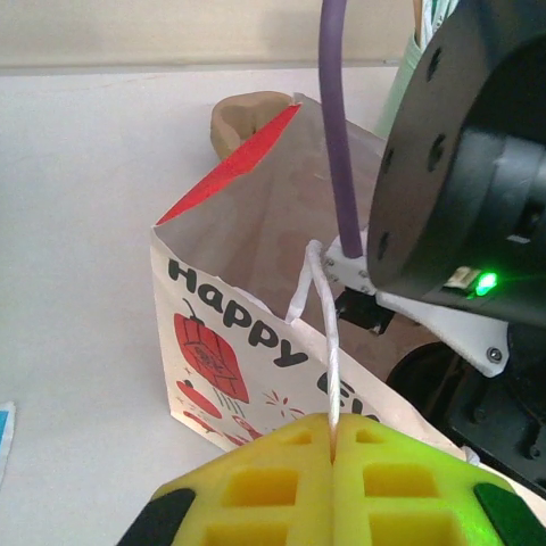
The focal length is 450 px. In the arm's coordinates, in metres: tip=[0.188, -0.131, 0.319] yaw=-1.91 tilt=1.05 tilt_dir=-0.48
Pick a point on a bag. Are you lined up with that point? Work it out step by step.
Bag: pixel (243, 370)
Where the gripper would land if it went straight down: (241, 530)
Gap right in the picture: about -0.017 m
Gap up in the picture: about 0.051 m
Picture right, in the arm's axes = (cos(yaw), sin(yaw)) = (cos(-1.91), sin(-1.91)) = (-0.333, -0.943)
Picture up, in the arm's axes = (-sin(yaw), cos(yaw)) = (0.943, -0.333)
Move = gap right * picture right + gap up * picture up = -0.017 * (-0.333, -0.943) + 0.051 * (0.943, -0.333) = (0.054, -0.001) m
New position = tip + move = (0.188, -0.131) + (0.054, -0.001) = (0.242, -0.132) m
Distance to move = sqrt(0.054^2 + (-0.001)^2) = 0.054 m
Lined up (within 0.02 m)? 0.054 >= 0.02, so no
